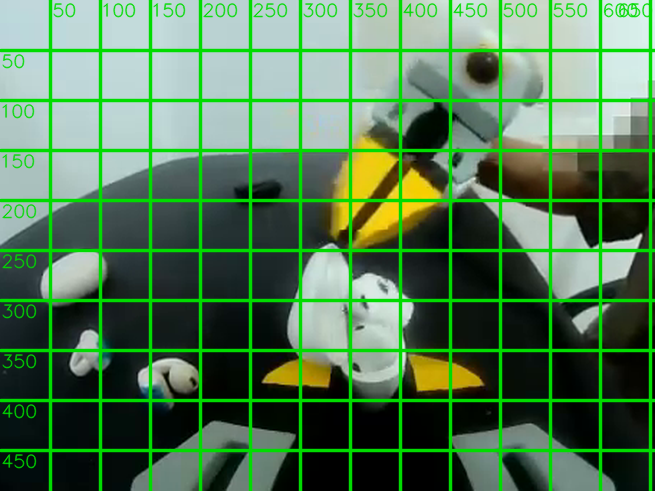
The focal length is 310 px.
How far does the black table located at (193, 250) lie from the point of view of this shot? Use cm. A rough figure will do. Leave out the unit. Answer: 24
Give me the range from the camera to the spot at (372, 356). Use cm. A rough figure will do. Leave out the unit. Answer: 9
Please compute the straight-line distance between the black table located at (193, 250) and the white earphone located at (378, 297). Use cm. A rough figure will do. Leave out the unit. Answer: 20
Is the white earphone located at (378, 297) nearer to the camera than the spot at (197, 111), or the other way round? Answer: white earphone located at (378, 297)
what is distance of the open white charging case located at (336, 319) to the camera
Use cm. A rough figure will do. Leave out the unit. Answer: 9
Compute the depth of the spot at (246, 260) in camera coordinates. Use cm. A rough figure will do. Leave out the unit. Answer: 22
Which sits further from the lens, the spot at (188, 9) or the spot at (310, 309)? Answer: spot at (188, 9)
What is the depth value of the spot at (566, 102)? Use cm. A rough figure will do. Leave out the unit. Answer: 55
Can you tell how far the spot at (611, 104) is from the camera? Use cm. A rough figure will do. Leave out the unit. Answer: 51
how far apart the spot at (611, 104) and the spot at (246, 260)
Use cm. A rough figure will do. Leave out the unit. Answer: 99
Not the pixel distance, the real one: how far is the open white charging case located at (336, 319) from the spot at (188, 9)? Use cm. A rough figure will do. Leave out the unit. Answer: 94
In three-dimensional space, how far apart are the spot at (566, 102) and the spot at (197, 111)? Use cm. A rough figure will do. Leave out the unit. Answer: 102
